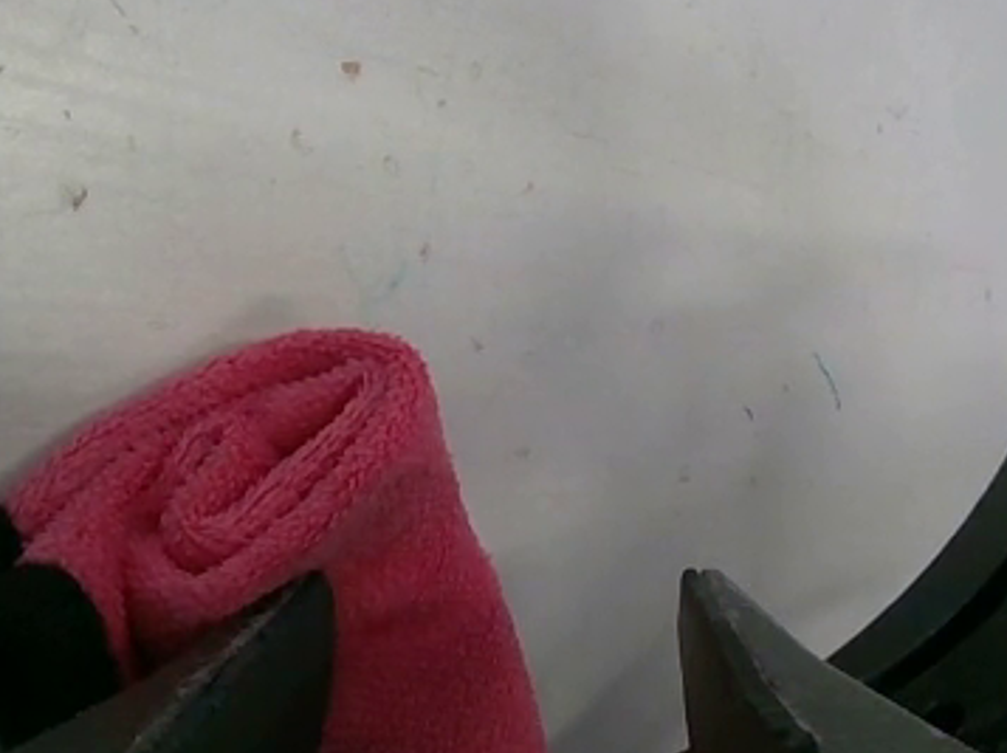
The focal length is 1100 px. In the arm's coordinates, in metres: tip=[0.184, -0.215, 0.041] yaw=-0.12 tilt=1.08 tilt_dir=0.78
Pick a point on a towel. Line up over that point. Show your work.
Towel: pixel (286, 458)
Going straight down, the gripper lands at: (456, 580)
Gap right in the image ≈ -0.025 m
Gap up in the image ≈ 0.019 m
Image right, in the arm's axes = (cos(yaw), sin(yaw)) = (cos(-0.12), sin(-0.12)) = (0.993, -0.120)
Image up, in the arm's axes = (-sin(yaw), cos(yaw)) = (0.120, 0.993)
Move = gap right * image right + gap up * image up = -0.025 * (0.993, -0.120) + 0.019 * (0.120, 0.993) = (-0.023, 0.022) m
Target = tip + move = (0.184, -0.215) + (-0.023, 0.022) = (0.161, -0.193) m
Distance to move = sqrt((-0.023)^2 + 0.022^2) = 0.032 m
Lined up to begin with (within 0.02 m)? 0.032 >= 0.02, so no
